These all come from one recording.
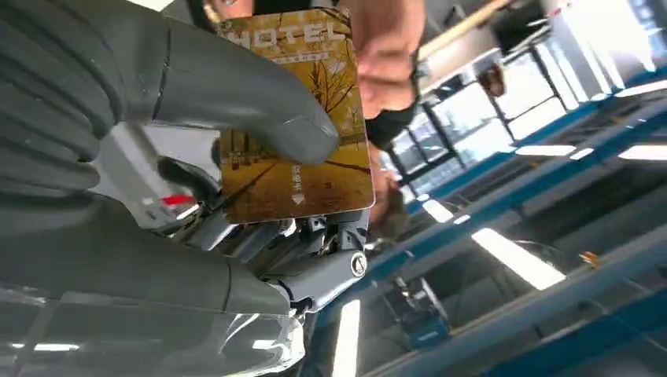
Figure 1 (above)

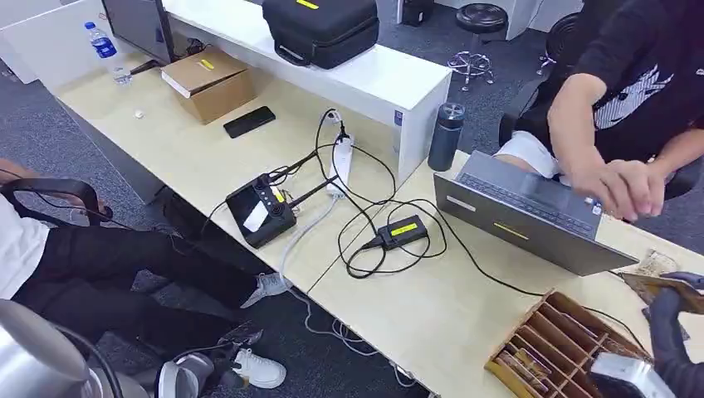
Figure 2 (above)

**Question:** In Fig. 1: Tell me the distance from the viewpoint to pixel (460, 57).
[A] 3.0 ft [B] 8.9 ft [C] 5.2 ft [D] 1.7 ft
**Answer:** B

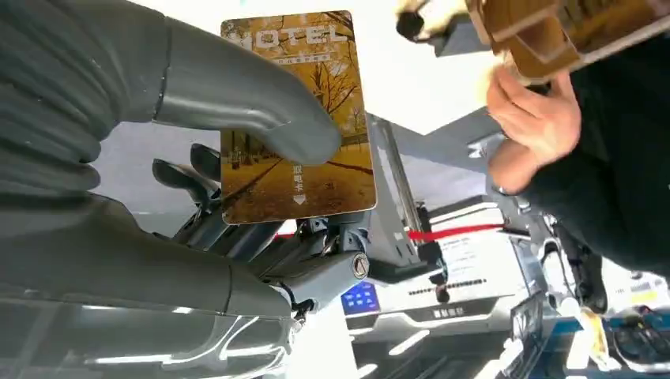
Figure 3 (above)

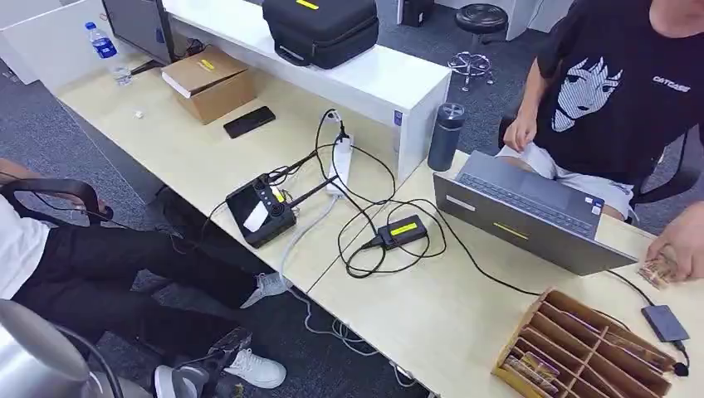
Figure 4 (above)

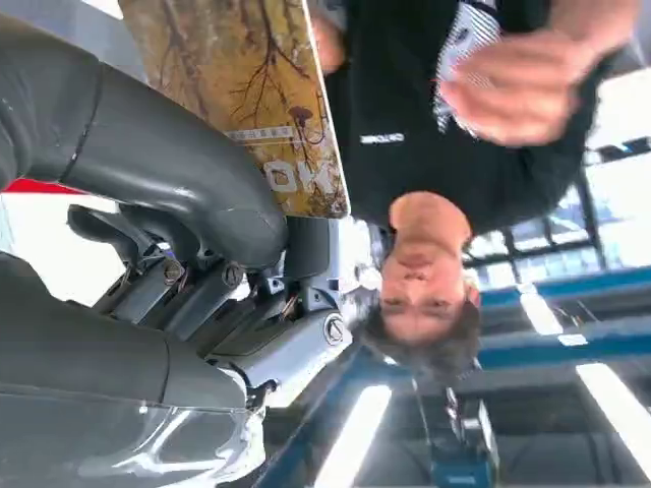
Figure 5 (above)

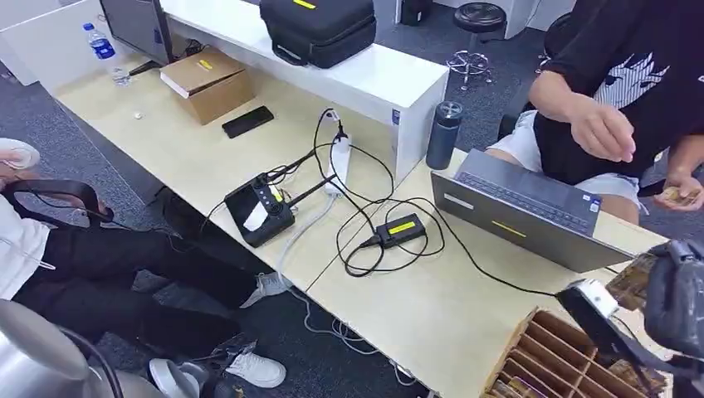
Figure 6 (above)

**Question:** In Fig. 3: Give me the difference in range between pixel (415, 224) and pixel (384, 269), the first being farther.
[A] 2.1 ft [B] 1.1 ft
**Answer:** A

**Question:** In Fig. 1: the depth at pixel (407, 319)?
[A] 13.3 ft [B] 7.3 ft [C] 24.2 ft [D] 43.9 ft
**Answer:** B

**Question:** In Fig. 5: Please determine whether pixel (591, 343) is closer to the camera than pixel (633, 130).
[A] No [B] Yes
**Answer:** A

